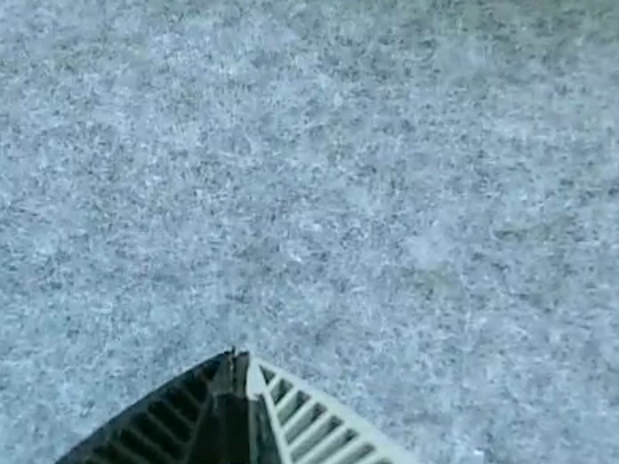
(1) distance camera the spot at pixel (495, 343)
(Unit: centimeters) Digits only.
Solution: 13.6
(2) distance camera the spot at pixel (405, 280)
(Unit: centimeters) Digits only.
Solution: 13.8
(3) distance camera the spot at pixel (306, 309)
(Unit: centimeters) Digits only.
Solution: 13.8
(4) distance camera the spot at pixel (191, 276)
(Unit: centimeters) Digits only.
Solution: 13.9
(5) distance camera the spot at pixel (138, 80)
(Unit: centimeters) Digits only.
Solution: 14.6
